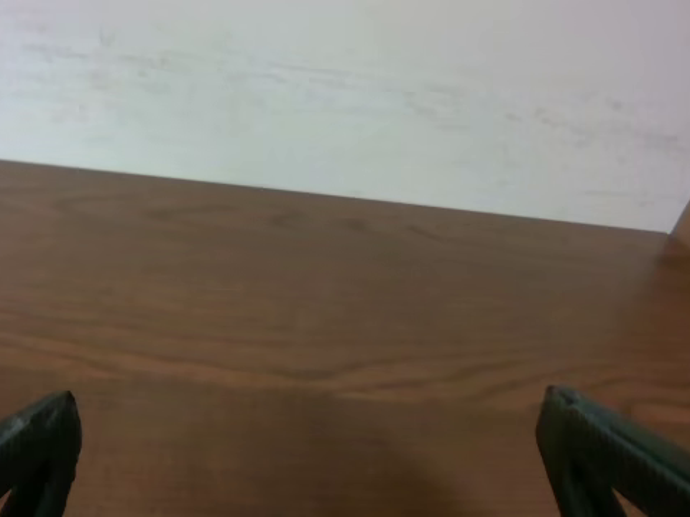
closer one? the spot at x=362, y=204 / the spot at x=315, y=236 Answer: Of the spot at x=362, y=204 and the spot at x=315, y=236, the camera is closer to the spot at x=315, y=236.
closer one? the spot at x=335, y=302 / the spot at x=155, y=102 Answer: Of the spot at x=335, y=302 and the spot at x=155, y=102, the camera is closer to the spot at x=335, y=302.
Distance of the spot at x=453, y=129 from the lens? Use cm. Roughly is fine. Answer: The spot at x=453, y=129 has a depth from the camera of 59 cm.
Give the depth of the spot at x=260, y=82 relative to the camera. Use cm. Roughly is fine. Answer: Along the camera's viewing axis, the spot at x=260, y=82 is 54 cm out.
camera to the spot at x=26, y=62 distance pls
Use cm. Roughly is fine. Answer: The depth of the spot at x=26, y=62 is 50 cm.
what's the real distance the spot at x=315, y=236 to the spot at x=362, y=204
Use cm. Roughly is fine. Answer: The distance of the spot at x=315, y=236 from the spot at x=362, y=204 is about 12 cm.
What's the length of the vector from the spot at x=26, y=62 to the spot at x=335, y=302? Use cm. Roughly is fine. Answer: Taking depth into account, the spot at x=26, y=62 and the spot at x=335, y=302 are 45 cm apart.
